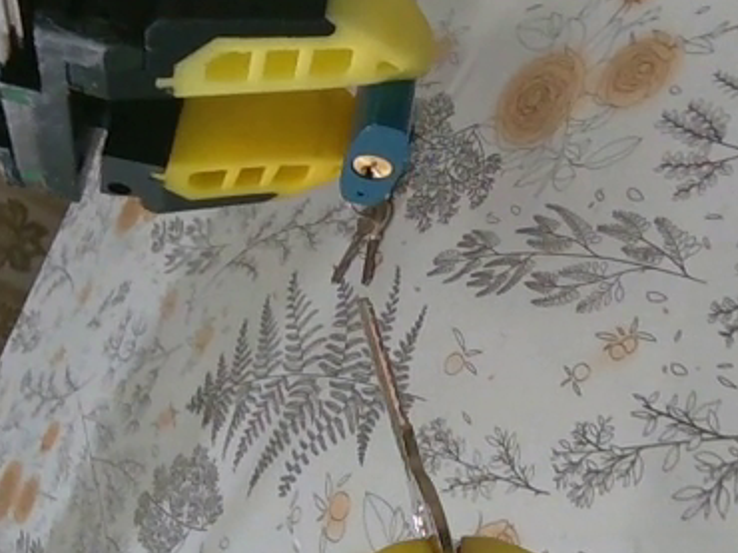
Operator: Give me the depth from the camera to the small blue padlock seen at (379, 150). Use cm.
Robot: Its depth is about 19.5 centimetres.
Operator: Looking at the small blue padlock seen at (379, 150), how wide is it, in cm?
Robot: Best guess: 1.4 centimetres.
